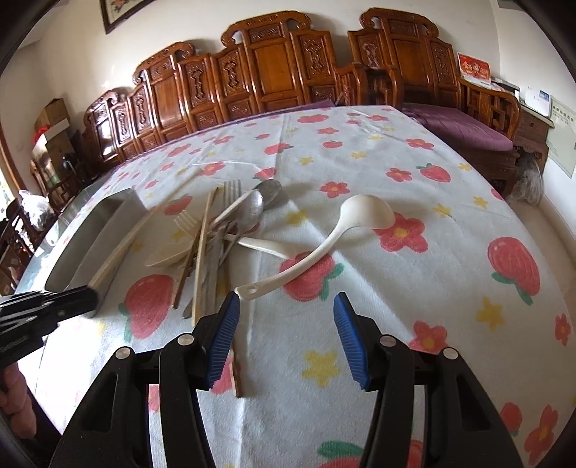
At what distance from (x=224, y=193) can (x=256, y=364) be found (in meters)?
0.23

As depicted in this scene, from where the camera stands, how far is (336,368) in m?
0.12

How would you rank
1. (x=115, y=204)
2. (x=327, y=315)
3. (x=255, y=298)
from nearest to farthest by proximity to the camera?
(x=327, y=315) → (x=255, y=298) → (x=115, y=204)

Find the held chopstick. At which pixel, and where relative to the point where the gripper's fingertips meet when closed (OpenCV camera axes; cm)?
(122,245), offset (-22.9, -3.3, 11.8)

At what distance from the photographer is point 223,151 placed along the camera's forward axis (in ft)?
1.42

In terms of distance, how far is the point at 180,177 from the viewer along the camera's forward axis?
0.39 m

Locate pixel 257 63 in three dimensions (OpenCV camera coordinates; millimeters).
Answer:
(-162, -1003, 935)

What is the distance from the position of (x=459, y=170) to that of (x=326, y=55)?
1.11 meters

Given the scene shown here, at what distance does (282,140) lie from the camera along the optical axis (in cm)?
40.5

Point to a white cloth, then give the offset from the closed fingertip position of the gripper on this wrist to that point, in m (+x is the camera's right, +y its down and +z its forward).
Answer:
(414, 288), offset (0.098, -0.001, 0.021)

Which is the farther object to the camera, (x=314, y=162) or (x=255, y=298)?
(x=314, y=162)

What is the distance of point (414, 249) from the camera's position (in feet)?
0.57

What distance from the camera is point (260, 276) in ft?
0.62

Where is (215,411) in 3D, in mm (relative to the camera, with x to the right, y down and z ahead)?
(-48, 115, 113)

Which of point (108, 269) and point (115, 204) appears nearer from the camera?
point (108, 269)

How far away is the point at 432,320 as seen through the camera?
0.13 meters

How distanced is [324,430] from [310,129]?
0.49 meters

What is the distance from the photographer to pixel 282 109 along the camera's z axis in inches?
41.01

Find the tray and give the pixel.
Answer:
(77, 248)

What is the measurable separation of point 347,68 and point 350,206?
2.501 ft
